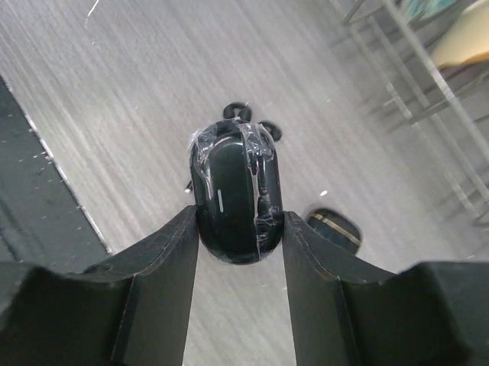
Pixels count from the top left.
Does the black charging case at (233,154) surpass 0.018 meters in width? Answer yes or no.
Yes
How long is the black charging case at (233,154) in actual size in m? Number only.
0.063
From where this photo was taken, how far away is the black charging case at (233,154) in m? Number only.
0.121
